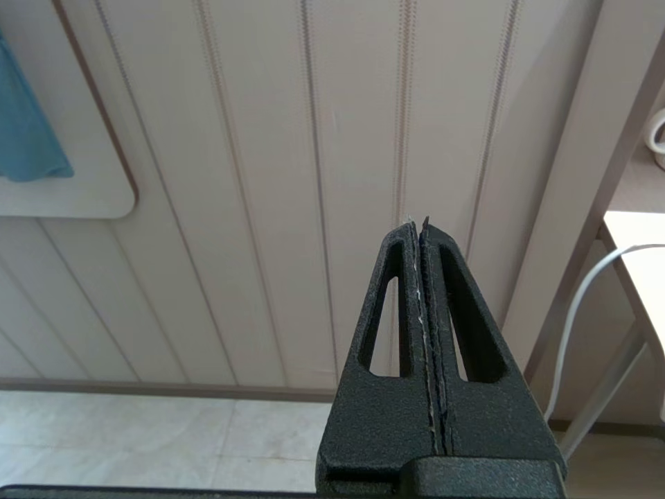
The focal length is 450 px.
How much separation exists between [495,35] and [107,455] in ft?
3.657

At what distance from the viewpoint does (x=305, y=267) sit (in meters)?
0.730

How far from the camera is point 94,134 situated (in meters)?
0.585

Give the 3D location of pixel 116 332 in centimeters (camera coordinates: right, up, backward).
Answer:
(-42.1, -16.3, -92.0)

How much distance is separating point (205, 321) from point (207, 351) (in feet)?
0.345

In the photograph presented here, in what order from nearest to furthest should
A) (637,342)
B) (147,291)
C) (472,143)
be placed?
(637,342) → (472,143) → (147,291)

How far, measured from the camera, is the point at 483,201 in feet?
1.956

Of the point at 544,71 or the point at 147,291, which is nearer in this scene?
the point at 544,71

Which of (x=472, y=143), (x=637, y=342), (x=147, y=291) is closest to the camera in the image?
(x=637, y=342)

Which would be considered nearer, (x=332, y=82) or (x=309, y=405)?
(x=332, y=82)

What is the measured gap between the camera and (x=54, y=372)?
105.5cm

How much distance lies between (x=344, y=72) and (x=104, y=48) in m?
0.267

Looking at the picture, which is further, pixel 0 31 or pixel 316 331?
pixel 316 331

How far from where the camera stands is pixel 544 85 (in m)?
0.477

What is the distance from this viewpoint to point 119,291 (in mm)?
826

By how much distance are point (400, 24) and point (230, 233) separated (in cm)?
38.5

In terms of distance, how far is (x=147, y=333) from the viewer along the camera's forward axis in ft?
2.984

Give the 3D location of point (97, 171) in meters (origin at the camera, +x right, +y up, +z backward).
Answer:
(-0.309, 0.103, -0.626)

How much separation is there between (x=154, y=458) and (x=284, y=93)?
0.875 m

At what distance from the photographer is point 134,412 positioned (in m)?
1.087

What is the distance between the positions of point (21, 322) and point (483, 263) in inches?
34.62

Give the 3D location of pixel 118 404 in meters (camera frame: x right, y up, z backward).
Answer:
(-0.501, -0.366, -1.102)

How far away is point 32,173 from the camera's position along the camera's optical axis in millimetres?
608
